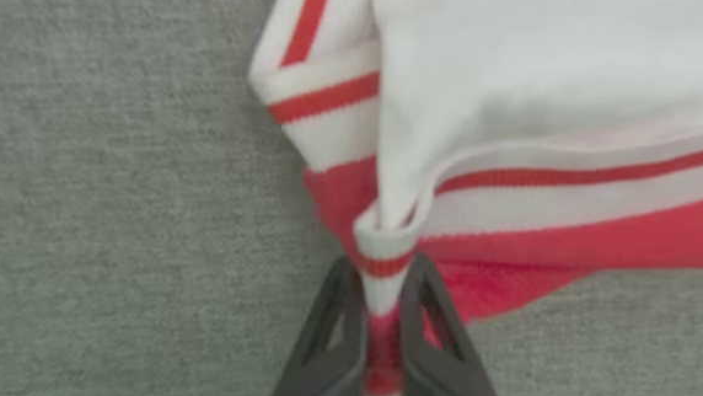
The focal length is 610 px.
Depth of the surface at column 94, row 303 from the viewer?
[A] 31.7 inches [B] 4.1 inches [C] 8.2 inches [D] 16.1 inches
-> B
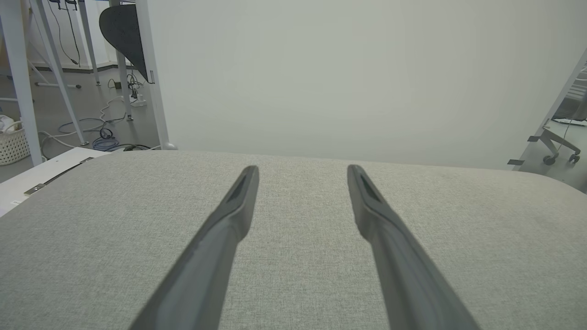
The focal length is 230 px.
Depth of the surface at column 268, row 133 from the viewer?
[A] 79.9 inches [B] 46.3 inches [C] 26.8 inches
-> C
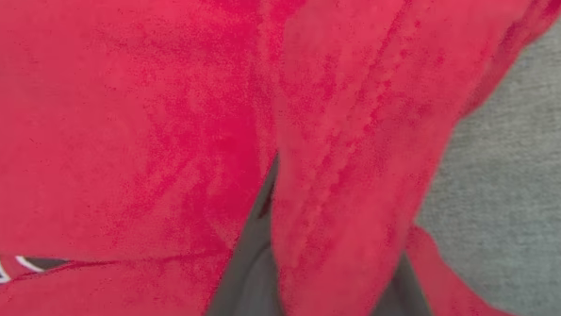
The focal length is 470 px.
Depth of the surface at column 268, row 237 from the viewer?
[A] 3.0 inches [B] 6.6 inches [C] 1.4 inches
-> A
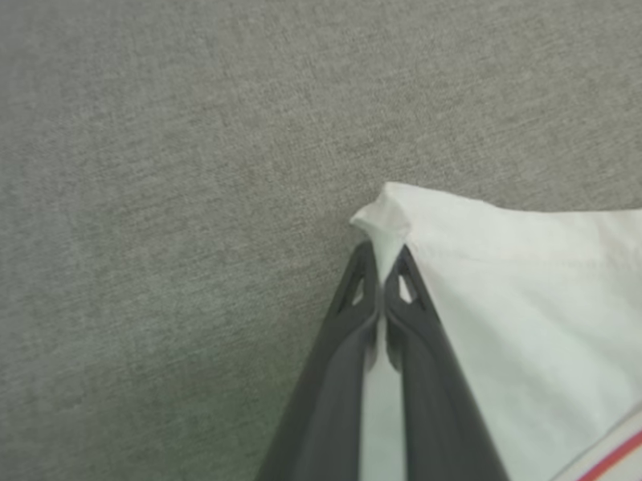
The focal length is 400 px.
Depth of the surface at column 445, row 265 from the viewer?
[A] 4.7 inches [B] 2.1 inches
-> A
